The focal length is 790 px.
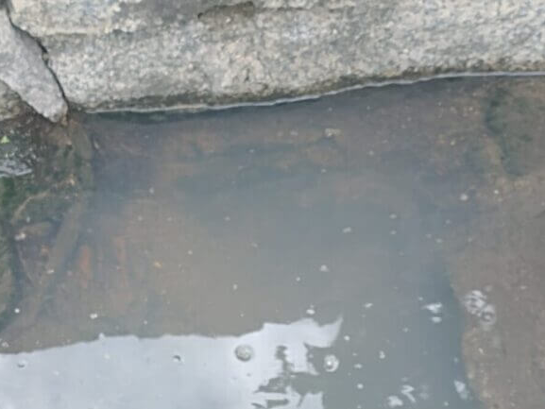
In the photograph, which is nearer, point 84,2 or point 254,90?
point 84,2

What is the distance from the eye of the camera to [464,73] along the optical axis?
8.41 feet

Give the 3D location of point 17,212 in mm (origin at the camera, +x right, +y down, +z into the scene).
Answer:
(-772, 23, 2370)

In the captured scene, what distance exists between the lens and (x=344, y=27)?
2314 mm

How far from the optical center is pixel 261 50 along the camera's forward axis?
2.33m

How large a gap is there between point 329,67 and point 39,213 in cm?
99

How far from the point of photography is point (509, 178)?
94.9 inches

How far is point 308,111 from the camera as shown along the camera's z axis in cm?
253

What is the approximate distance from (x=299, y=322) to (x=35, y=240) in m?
0.82

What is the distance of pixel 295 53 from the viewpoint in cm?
237

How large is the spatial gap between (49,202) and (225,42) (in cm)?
72

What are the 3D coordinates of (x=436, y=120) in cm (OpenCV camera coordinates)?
(52, -26, 252)

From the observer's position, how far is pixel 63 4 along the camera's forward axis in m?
2.07

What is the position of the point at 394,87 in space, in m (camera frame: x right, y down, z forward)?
(0.39, -0.38, 2.57)

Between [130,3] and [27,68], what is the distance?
39 cm

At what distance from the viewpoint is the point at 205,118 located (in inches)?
99.3

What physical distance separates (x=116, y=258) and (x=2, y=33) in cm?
71

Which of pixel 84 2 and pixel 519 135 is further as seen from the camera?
pixel 519 135

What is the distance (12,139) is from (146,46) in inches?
21.4

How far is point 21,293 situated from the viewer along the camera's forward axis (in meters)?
2.26

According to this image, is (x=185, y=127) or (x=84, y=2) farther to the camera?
(x=185, y=127)
